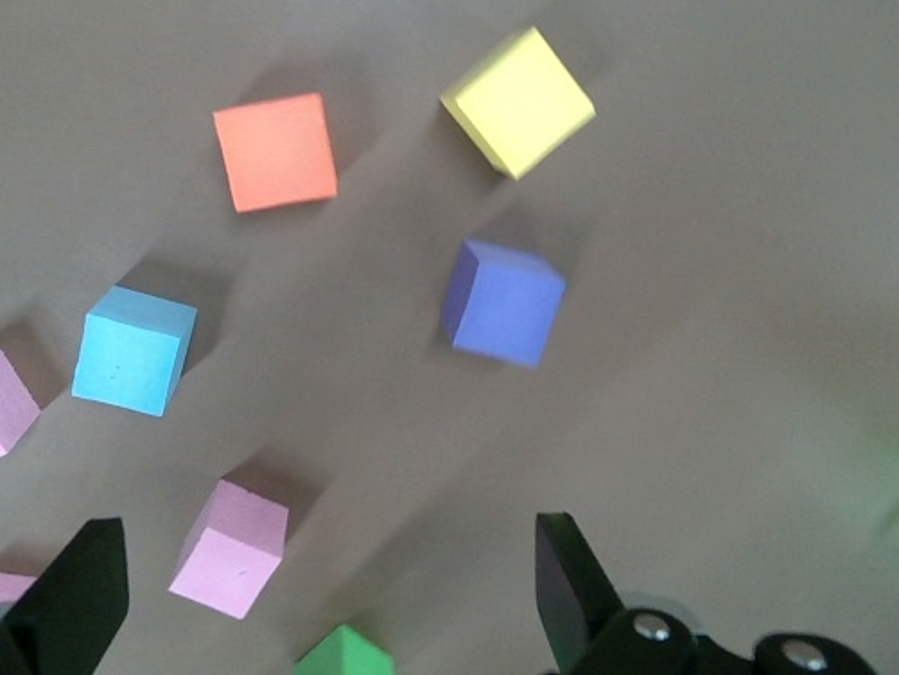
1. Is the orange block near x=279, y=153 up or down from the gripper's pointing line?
Up.
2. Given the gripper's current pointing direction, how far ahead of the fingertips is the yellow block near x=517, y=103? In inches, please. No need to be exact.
About 10 inches.
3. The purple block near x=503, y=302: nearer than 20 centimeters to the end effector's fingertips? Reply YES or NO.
NO.
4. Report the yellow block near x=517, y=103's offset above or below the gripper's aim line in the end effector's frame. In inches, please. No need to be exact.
Up by 5 inches.
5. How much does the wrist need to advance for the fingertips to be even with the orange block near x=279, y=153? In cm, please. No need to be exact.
About 26 centimeters.
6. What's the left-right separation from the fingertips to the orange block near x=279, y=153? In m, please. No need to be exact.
Left by 0.05 meters.
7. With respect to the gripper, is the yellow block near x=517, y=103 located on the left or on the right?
Right.
